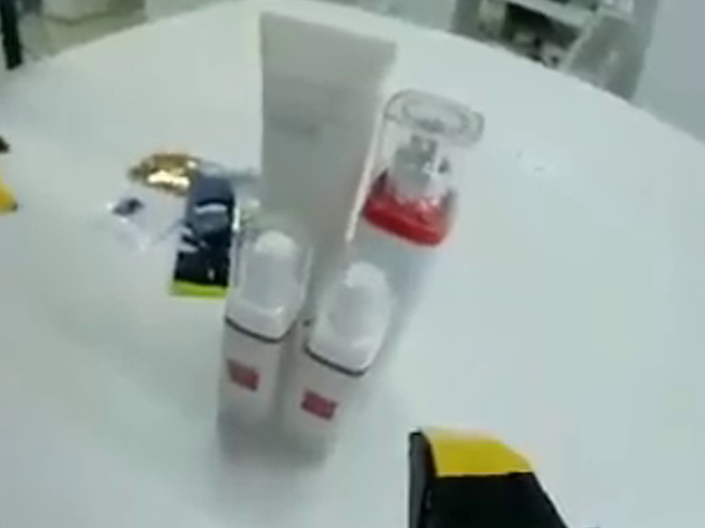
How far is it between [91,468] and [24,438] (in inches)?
1.67

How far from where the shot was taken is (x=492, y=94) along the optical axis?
0.750 m

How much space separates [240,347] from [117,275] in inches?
6.25

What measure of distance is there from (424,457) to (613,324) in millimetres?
343

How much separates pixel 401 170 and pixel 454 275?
0.202 m

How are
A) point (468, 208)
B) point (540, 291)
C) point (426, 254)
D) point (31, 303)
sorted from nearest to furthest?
point (426, 254) < point (31, 303) < point (540, 291) < point (468, 208)

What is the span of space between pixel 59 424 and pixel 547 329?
0.337 m

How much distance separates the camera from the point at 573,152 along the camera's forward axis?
63.5 centimetres

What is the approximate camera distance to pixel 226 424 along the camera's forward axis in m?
0.250

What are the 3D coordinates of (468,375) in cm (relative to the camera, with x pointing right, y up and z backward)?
(7.9, -7.2, -31.3)

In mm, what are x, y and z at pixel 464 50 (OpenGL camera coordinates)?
(255, 426, -942)

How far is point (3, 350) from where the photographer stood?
24.1 centimetres

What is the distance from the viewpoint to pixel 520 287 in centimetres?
39.1

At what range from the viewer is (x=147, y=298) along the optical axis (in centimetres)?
30.2

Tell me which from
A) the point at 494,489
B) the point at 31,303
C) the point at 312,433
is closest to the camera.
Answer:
the point at 494,489

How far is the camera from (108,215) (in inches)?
13.98

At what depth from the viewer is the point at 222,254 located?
34.5 centimetres

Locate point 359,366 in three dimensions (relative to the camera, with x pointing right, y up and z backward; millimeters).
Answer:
(4, -40, -192)

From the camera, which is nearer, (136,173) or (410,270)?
(410,270)

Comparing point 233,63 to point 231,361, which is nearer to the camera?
point 231,361

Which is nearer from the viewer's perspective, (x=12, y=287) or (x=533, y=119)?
(x=12, y=287)

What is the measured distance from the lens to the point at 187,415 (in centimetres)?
24.8

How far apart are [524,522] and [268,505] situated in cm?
17.1
